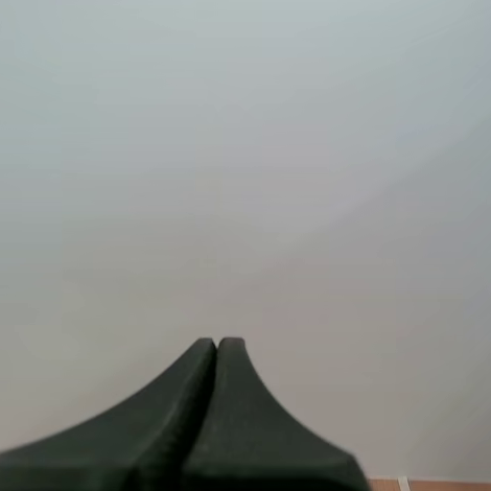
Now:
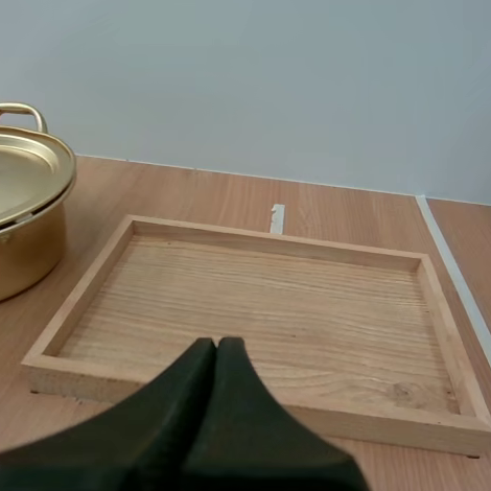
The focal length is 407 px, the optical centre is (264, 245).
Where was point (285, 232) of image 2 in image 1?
out of view
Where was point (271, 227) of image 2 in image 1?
out of view
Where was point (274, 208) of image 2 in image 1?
out of view
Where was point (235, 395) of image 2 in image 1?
on the gripper
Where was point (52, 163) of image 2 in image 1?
out of view
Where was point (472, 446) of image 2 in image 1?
out of view
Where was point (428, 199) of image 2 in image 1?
[410, 480]
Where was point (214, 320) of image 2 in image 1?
out of view
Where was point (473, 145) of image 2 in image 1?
[437, 439]
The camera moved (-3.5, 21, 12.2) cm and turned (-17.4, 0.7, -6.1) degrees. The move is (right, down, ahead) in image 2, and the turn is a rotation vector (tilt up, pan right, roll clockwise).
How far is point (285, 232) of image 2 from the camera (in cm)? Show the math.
Match in image 1: out of view, so can't triangulate
Estimated depth ≈ 39.3 cm
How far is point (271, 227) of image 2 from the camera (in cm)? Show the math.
Match in image 1: out of view, so can't triangulate
Estimated depth ≈ 39.9 cm
